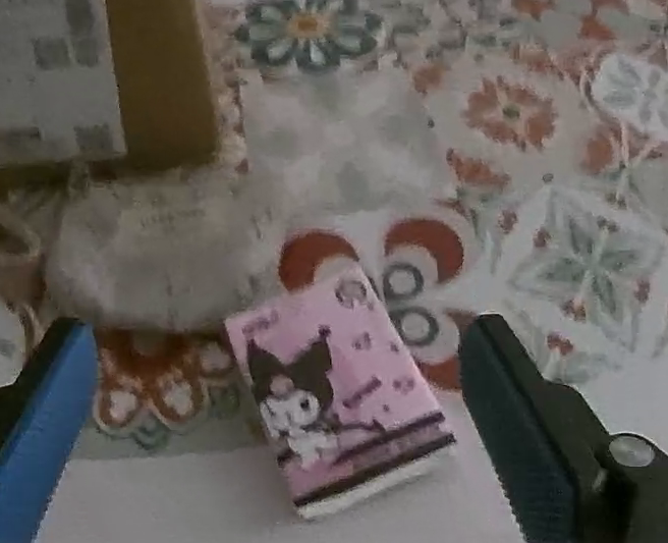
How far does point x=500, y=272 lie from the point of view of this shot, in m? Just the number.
0.253
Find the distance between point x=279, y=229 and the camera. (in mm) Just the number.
252
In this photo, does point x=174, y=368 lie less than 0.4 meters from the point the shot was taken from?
Yes
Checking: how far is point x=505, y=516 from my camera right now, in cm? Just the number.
19.6
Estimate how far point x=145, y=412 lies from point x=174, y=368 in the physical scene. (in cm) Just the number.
2.1
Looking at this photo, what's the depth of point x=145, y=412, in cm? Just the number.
21.8
